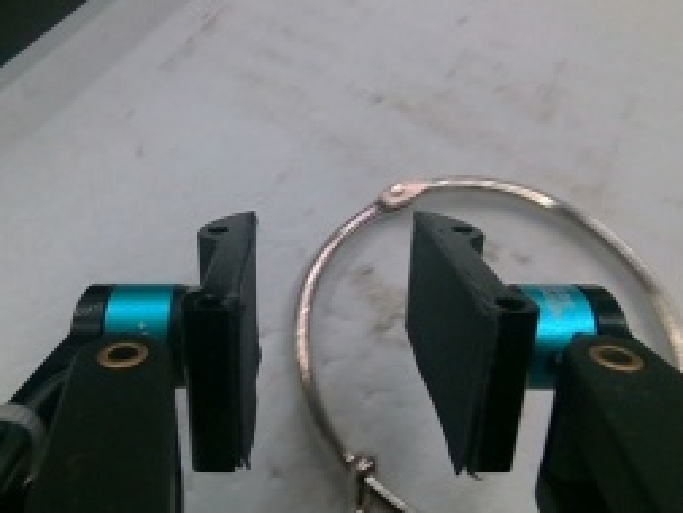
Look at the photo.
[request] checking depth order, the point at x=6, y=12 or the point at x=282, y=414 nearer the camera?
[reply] point at x=282, y=414
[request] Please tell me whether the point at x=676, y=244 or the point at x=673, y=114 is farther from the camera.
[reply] point at x=673, y=114
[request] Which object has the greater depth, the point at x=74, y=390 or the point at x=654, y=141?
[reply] point at x=654, y=141
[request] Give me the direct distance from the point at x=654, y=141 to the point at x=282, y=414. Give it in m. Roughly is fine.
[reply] 0.13
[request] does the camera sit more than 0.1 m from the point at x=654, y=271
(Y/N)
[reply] Y
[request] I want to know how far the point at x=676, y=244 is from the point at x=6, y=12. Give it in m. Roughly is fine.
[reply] 0.18
